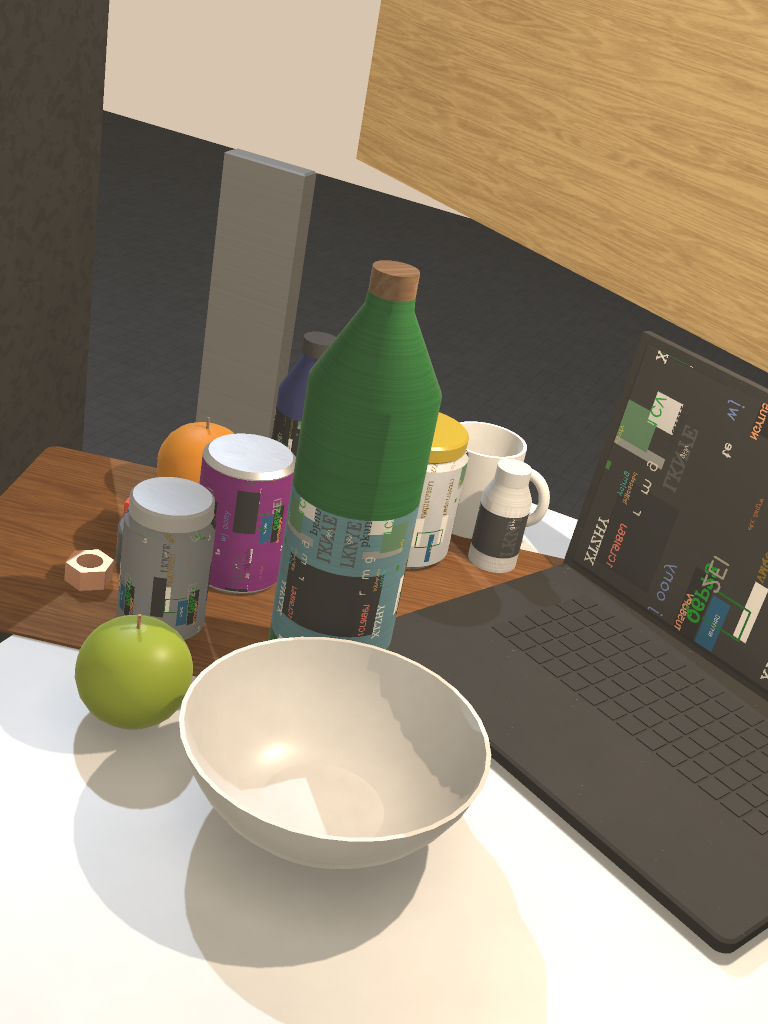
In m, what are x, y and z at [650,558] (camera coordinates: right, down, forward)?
(0.221, 0.039, 1.026)

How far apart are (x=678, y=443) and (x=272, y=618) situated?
1.180ft

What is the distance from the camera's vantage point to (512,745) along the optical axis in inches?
33.76

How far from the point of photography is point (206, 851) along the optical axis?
74.2 cm

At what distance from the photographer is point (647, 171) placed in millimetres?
4738

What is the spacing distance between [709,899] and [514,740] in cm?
17.0

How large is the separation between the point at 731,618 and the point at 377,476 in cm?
35.0

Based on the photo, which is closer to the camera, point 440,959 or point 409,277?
point 440,959

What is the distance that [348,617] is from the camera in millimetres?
840

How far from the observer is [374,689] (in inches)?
33.12

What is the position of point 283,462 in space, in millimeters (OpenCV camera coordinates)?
(-78, -38, 957)

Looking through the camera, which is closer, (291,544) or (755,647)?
(291,544)

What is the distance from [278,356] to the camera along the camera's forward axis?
2519 mm

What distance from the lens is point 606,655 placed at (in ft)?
3.200

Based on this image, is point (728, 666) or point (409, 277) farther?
point (728, 666)

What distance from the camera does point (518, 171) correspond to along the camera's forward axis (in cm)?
530.9

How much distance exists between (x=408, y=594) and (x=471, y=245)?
4369 millimetres

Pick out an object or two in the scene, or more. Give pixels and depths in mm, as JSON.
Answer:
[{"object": "bottle", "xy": [502, 518], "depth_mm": 1059}, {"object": "jar", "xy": [167, 553], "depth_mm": 865}]
